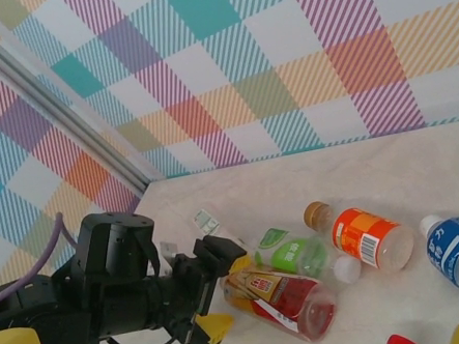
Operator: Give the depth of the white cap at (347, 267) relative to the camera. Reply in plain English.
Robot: The z-distance from the camera to the white cap at (347, 267) is 48.1 cm.
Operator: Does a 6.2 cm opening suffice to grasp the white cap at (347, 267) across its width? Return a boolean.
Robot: True
